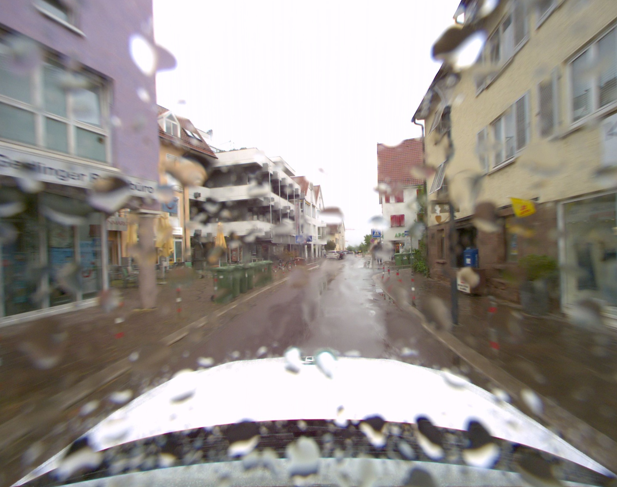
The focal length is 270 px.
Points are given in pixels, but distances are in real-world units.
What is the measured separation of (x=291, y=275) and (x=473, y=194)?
37.0 feet

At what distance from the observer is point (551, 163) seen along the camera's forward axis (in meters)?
5.96

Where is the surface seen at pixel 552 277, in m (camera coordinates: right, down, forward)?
(5.34, 0.74, 5.97)

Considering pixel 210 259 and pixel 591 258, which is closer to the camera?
pixel 591 258

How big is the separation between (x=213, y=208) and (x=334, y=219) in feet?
162

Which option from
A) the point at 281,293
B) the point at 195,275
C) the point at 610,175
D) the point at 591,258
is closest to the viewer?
the point at 610,175

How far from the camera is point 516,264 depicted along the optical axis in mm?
5913

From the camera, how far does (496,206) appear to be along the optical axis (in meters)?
8.14

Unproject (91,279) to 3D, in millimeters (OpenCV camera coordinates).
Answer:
(-6426, 1059, 8059)

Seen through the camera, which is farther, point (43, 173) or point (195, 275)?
point (195, 275)

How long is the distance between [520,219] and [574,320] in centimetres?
272

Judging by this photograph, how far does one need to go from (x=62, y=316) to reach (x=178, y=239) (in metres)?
18.5

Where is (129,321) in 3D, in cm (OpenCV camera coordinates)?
(-403, 174, 609)

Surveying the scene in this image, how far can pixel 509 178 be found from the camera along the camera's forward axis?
744 cm

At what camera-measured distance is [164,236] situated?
22793mm

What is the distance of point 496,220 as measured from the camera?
804 centimetres

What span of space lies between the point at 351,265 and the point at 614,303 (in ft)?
77.5

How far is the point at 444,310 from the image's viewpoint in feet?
21.6

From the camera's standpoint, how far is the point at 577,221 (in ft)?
19.3

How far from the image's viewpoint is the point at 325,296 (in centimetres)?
941

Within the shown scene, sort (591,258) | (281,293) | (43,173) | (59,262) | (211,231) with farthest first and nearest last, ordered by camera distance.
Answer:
(211,231)
(281,293)
(59,262)
(591,258)
(43,173)

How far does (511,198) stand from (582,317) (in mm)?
2790

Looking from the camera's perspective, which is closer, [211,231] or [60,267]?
[60,267]
